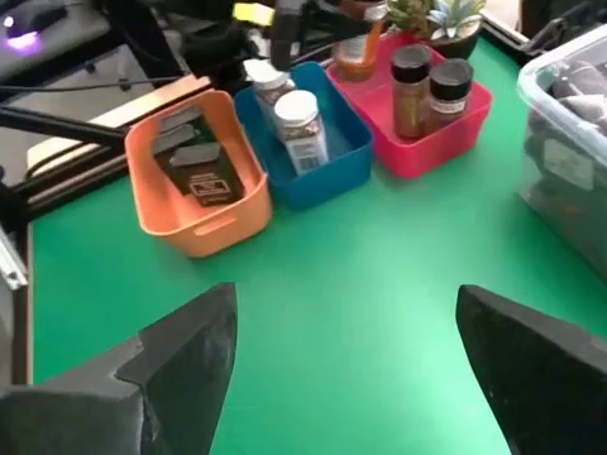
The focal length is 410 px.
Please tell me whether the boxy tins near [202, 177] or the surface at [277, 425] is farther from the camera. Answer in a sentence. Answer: Looking at the boxy tins near [202, 177] and the surface at [277, 425], the one further back is the boxy tins near [202, 177].
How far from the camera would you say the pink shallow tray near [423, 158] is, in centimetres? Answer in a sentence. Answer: Looking through the camera, the pink shallow tray near [423, 158] is about 46.7 cm away.
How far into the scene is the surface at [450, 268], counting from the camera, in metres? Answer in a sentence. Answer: In this image, the depth of the surface at [450, 268] is roughly 0.421 m.
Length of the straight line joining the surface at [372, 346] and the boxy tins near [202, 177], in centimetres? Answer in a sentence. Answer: Between the surface at [372, 346] and the boxy tins near [202, 177], the distance is 27.1 cm.
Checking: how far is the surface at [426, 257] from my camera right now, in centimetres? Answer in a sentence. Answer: The camera sees the surface at [426, 257] at a depth of 43.5 cm.
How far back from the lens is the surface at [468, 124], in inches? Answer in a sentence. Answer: The estimated depth of the surface at [468, 124] from the camera is 17.9 in.
